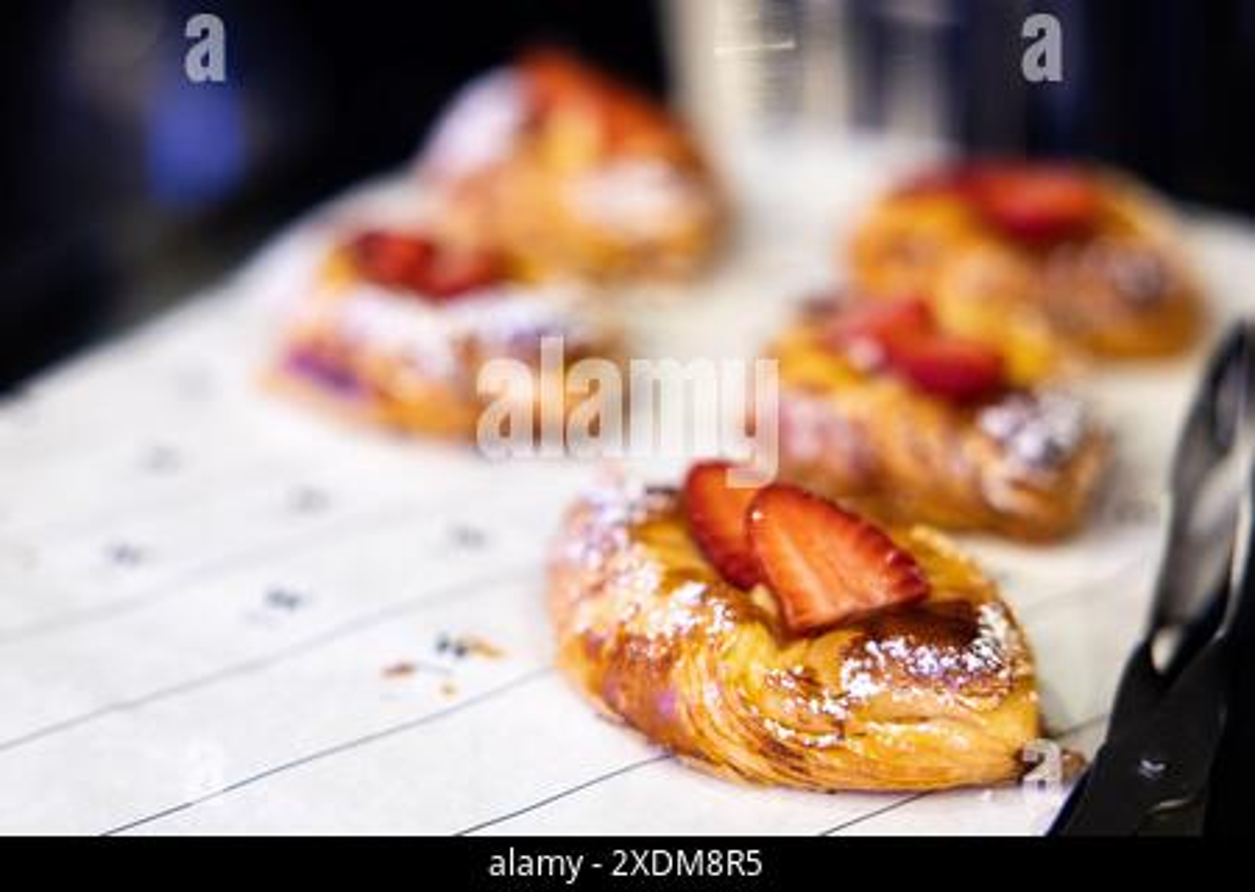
[INFO] the point at (475,441) minus the point at (648,636) depth: 134 millimetres
[INFO] range to the red strawberry slice at pixel (826,561): 575 millimetres
[INFO] the glazed pastry at pixel (790,636) observed depth: 576 millimetres
